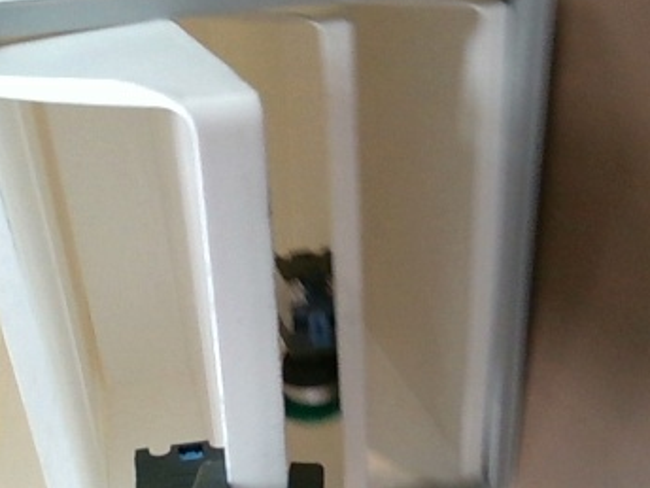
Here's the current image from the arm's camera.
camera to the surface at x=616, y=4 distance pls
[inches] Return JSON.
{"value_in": 10.5}
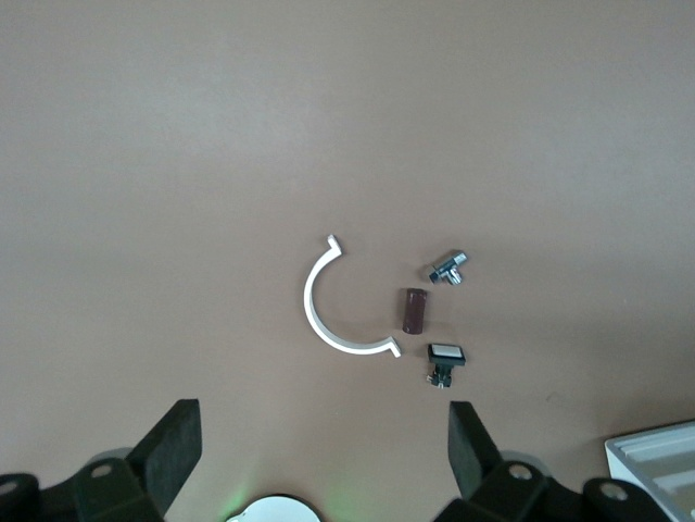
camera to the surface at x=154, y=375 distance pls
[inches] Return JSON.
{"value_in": 26.0}
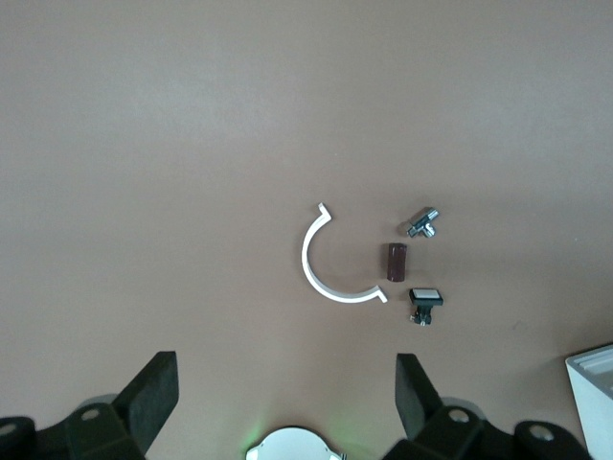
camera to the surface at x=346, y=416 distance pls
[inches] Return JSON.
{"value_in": 28.2}
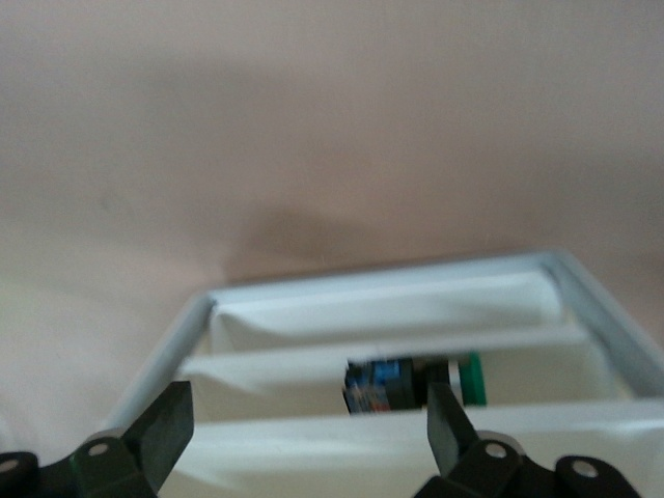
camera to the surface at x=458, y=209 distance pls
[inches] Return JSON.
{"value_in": 11.4}
